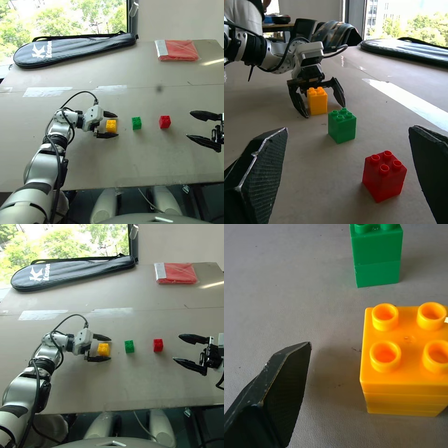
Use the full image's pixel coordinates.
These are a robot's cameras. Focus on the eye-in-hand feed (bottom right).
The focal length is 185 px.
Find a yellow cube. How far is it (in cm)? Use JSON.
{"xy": [410, 363], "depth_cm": 6.4}
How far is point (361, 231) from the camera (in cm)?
10.4
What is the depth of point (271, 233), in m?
0.201
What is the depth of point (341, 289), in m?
0.136
